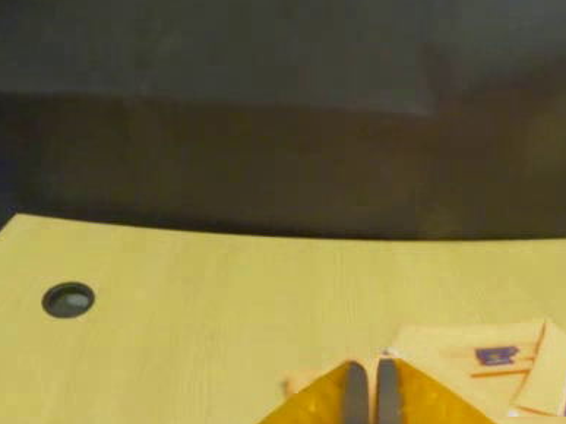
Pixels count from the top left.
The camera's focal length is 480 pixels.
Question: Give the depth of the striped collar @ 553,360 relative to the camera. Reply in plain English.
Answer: About 0.344 m.

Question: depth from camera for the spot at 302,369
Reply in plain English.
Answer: Looks like 0.388 m.

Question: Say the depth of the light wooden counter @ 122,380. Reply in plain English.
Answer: The camera is 0.364 m from the light wooden counter @ 122,380.

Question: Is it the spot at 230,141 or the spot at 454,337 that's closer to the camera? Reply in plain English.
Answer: The spot at 454,337, I think.

